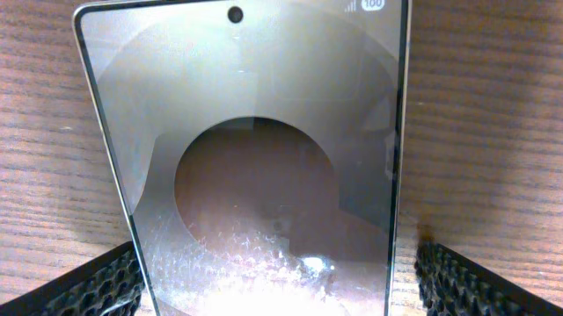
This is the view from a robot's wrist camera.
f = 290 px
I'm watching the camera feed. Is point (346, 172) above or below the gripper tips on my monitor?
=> above
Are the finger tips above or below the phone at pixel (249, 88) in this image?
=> below
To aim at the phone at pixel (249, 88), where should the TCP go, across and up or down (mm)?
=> left 8 millimetres; up 56 millimetres
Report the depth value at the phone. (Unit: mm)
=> 73 millimetres
